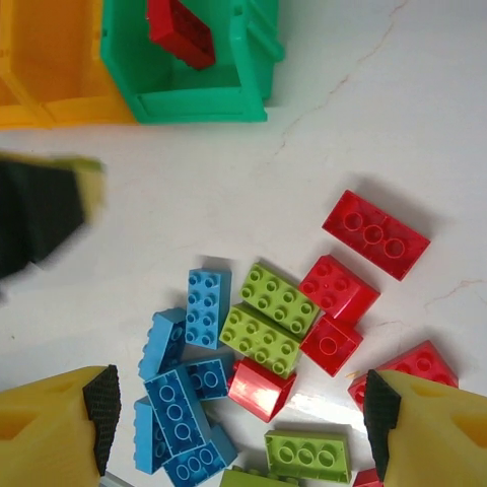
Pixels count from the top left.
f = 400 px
Going by the picture alone, is the red lego located at (376, 235) up or down from the green container located at (160, 100)? One word. Return JSON.
Answer:
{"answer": "down"}
The blue brick located at (208, 299) is fixed in place; which horizontal direction should the red lego located at (376, 235) be shifted to reach it? Return JSON.
Answer:
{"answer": "left"}
Is the green container located at (160, 100) on the right-hand or left-hand side of the red lego located at (376, 235) in this picture? Return JSON.
Answer:
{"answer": "left"}
Would the fingertips overshoot the level of the green container located at (160, 100) were the gripper moved 100 millimeters forward along its axis? Return JSON.
Answer:
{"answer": false}
Would a 500 millimeters forward shift leave the gripper's fingertips beyond the blue brick located at (208, 299)? Return JSON.
Answer:
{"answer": true}
